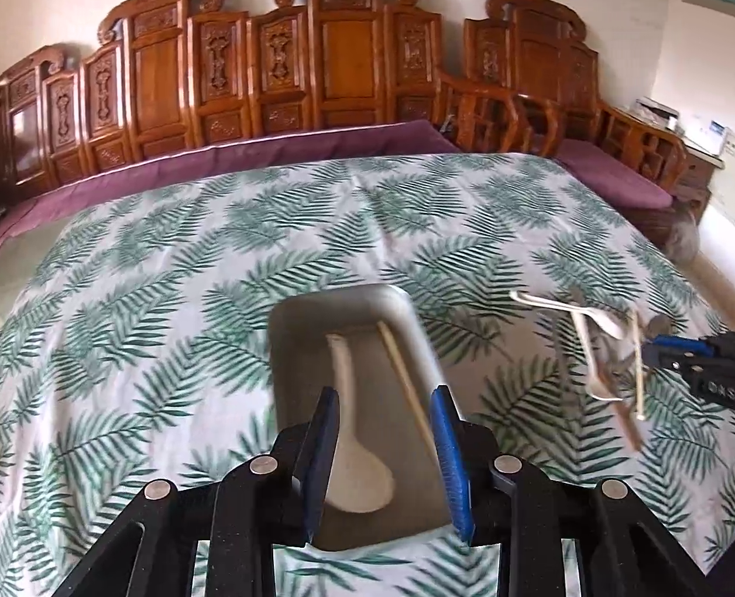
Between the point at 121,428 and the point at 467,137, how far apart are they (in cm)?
112.0

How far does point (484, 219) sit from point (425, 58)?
0.983 meters

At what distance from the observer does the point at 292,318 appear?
31.5cm

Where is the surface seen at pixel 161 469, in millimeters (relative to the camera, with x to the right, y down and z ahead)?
(-170, 138, 236)

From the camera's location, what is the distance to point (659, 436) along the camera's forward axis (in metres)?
0.245

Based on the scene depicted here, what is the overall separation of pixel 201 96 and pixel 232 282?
1045 millimetres

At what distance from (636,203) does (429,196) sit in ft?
2.861

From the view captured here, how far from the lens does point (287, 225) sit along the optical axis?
1.614 ft

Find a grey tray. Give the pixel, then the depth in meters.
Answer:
(294,330), 0.322 meters

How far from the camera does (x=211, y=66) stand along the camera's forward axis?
99.8cm

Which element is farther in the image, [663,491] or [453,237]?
[453,237]

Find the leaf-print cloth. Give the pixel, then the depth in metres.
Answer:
[124, 319], 0.354 metres

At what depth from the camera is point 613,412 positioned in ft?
0.896

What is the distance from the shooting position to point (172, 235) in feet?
1.583

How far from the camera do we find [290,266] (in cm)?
42.6

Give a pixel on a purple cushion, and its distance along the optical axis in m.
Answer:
[270,149], 1.032 m

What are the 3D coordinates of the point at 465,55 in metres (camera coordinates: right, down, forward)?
(0.366, -0.951, 1.132)

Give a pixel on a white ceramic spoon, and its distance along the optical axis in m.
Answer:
[355,471], 0.244 m

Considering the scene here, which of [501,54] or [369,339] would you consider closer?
[369,339]

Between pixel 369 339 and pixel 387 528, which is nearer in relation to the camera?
pixel 387 528

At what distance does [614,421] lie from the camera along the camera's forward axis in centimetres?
26.5
